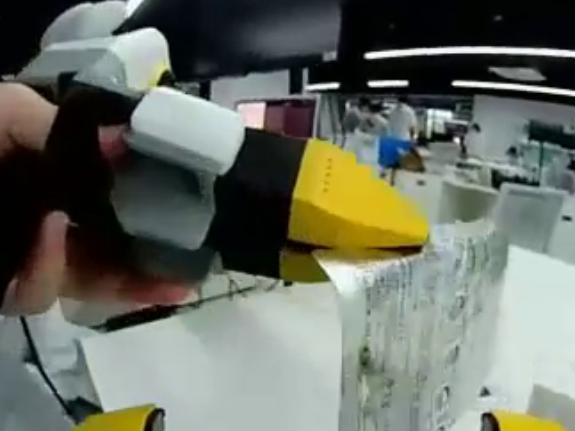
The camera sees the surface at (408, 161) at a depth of 296.1 cm.
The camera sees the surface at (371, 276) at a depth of 10.6 cm.
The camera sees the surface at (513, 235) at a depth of 172.7 cm.
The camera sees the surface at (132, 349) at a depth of 50.7 cm.
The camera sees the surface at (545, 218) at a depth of 170.5 cm.
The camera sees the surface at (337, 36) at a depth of 58.1 cm.
